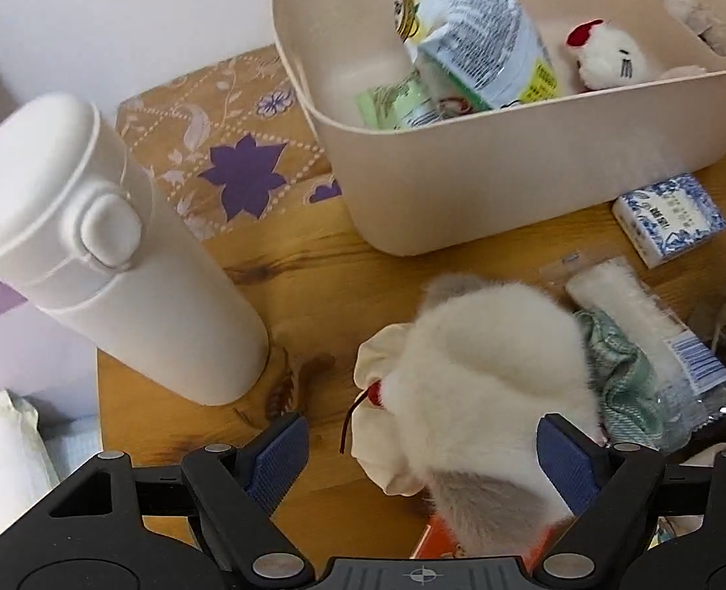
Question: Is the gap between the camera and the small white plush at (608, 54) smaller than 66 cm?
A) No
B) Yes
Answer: B

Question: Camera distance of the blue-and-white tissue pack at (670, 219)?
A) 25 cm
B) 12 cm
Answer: A

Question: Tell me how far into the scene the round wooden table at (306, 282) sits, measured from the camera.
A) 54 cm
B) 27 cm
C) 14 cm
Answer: B

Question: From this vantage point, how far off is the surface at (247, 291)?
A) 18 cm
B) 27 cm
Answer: B

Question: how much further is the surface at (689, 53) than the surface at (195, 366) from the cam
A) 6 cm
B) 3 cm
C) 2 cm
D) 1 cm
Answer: A

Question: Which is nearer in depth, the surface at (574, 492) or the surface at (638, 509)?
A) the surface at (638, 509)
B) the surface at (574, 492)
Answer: A

